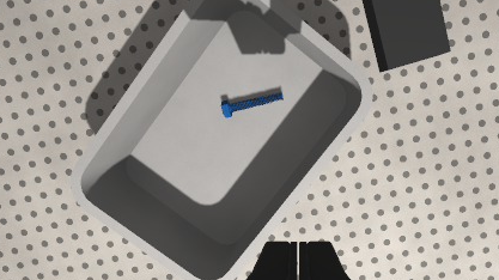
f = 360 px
Based on the wrist camera, what up or down move of the end effector aligns it with the bolt, in cm?
4.7 cm up
How far are the tips of the gripper jaws from the block at <405, 14>, in cm?
approx. 15.7 cm
how far till the fingertips are even with the bin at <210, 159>
[cm]
approx. 12.2 cm
Give the depth of the bolt relative to the camera. [cm]
approx. 22.3 cm
The surface at <480, 275>: how far in front of the fingers, along the direction the hand points, in cm?
approx. 12.6 cm
Along the gripper frame's vertical axis, how far is the bin from where the gripper points, in cm?
1.0 cm up
Along the gripper's pointing direction, how far is the fingertip plane from the surface at <198, 117>, in cm?
approx. 12.3 cm
